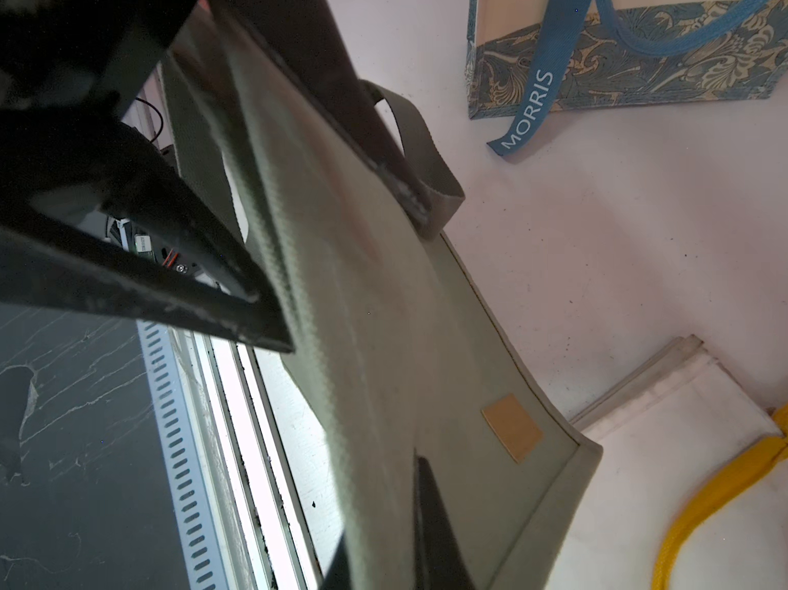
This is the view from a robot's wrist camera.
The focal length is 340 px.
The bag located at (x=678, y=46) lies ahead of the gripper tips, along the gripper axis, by 0.321 m.
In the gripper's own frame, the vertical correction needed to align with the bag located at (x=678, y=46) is 0.129 m up.
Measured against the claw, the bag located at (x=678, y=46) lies right.
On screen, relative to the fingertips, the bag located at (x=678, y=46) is higher.
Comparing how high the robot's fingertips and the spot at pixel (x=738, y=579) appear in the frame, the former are higher.
